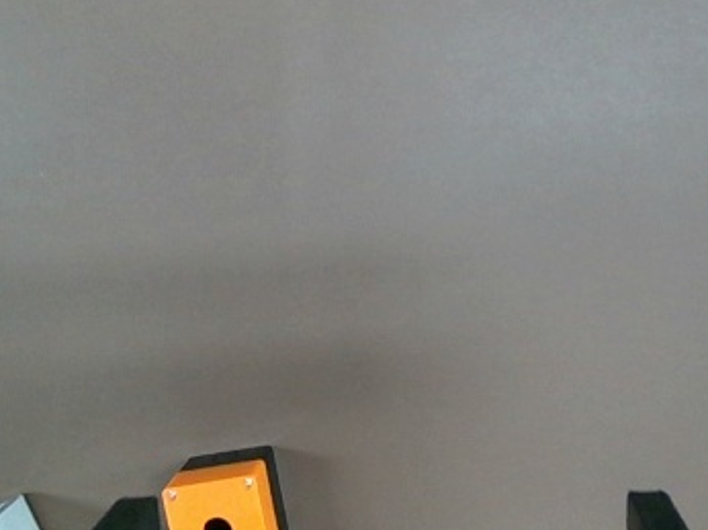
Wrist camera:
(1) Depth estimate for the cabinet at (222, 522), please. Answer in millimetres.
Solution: 637 mm
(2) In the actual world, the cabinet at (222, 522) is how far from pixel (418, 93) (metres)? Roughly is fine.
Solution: 0.37 m
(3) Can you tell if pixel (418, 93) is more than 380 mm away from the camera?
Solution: yep
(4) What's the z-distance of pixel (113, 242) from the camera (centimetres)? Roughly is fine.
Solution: 66 cm
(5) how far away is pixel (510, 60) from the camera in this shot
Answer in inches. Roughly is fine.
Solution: 24 in
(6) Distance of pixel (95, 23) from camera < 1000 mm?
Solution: yep
